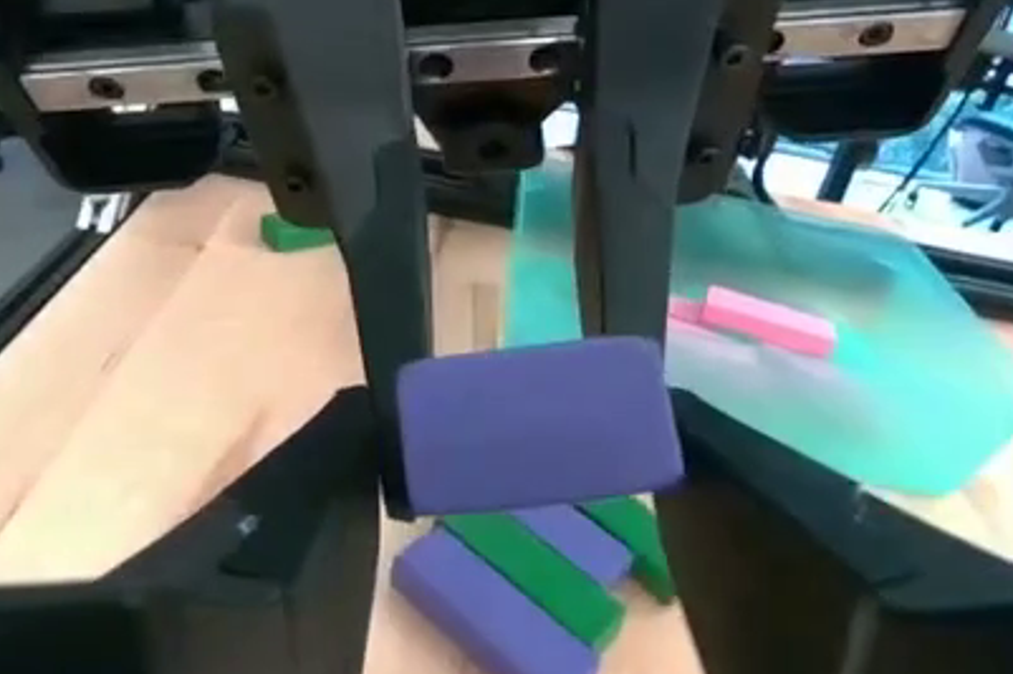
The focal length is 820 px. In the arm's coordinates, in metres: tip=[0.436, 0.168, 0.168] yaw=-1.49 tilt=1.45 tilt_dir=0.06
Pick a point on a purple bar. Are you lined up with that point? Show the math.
Purple bar: at (539, 427)
Where the gripper would land if lowered straight down: below the image
Error right in the image: about -0.006 m
Error up in the image: about -0.021 m (as if seen from straight overhead; perspective puts the point's pixel above the landing spot)
Image right, in the arm's axes = (cos(yaw), sin(yaw)) = (cos(-1.49), sin(-1.49)) = (0.081, -0.997)
Image up, in the arm's axes = (-sin(yaw), cos(yaw)) = (0.997, 0.081)
Move = error right * image right + error up * image up = -0.006 * (0.081, -0.997) + (-0.021) * (0.997, 0.081) = (-0.021, 0.004) m
New position = tip + move = (0.436, 0.168) + (-0.021, 0.004) = (0.415, 0.172) m
Distance to move = sqrt((-0.021)^2 + 0.004^2) = 0.021 m
Lined up (within 0.02 m)? 0.021 >= 0.02, so no
